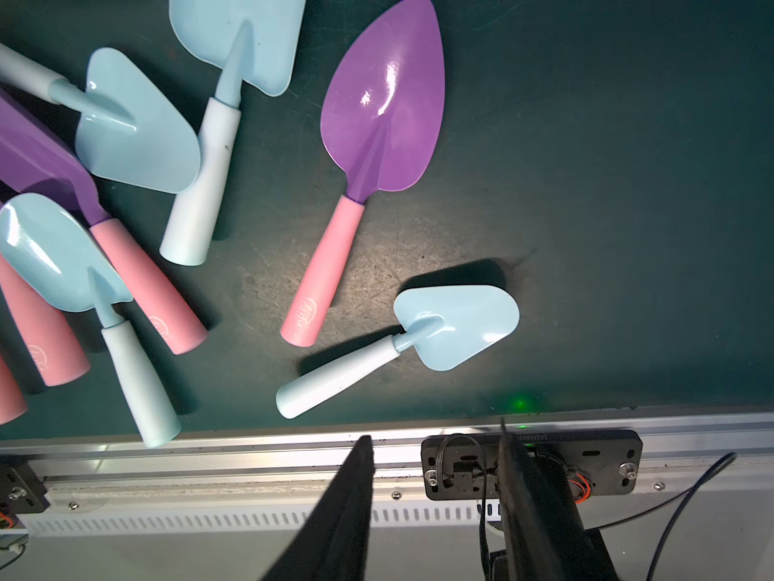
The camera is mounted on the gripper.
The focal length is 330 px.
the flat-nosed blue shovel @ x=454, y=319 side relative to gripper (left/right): Right.
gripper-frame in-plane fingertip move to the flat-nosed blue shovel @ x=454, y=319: Right by 1.6 cm / down by 4.9 cm.
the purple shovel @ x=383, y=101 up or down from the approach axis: Up.
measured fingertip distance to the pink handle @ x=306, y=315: 15.8 cm.
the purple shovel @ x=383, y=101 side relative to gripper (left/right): Left.
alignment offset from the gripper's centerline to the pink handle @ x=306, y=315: Left by 8.7 cm / down by 3.6 cm.
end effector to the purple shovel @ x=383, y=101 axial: 16.0 cm.
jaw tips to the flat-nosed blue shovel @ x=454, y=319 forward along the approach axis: 14.2 cm.
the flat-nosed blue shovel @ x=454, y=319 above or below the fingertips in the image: Above.
